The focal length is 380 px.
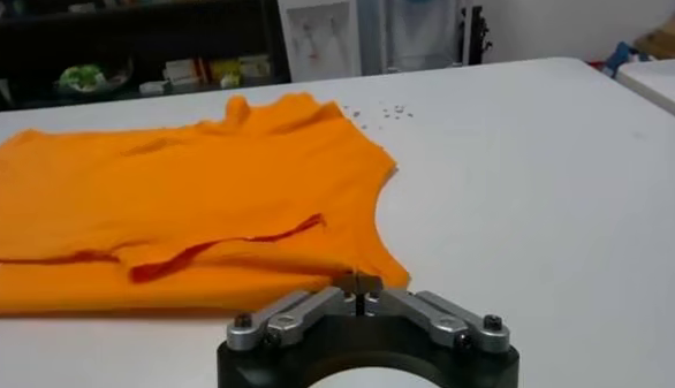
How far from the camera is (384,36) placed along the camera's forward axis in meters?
1.597

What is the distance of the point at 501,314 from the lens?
0.741 feet

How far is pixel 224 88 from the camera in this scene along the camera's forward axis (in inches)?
67.49

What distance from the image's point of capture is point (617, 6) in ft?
5.495

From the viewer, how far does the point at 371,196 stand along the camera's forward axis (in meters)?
0.331

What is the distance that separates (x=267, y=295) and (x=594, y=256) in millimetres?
225

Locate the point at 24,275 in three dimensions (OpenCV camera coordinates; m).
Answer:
(-0.249, 0.065, 0.298)

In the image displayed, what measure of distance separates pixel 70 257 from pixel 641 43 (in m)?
2.243

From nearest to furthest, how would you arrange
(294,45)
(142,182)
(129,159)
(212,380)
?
1. (212,380)
2. (142,182)
3. (129,159)
4. (294,45)

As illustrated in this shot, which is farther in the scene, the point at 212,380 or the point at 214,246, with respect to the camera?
the point at 214,246

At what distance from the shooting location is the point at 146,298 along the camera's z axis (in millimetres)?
256

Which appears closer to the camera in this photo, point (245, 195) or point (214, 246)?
point (214, 246)

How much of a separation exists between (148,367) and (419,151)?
0.303 meters

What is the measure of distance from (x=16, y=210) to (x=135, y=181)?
118 millimetres

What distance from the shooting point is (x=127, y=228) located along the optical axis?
1.084 ft

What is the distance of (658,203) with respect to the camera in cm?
28.9

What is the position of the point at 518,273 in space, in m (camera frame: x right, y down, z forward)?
(0.120, 0.053, 0.250)

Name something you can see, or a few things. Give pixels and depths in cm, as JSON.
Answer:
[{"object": "shirt", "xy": [173, 195], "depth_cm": 37.2}]
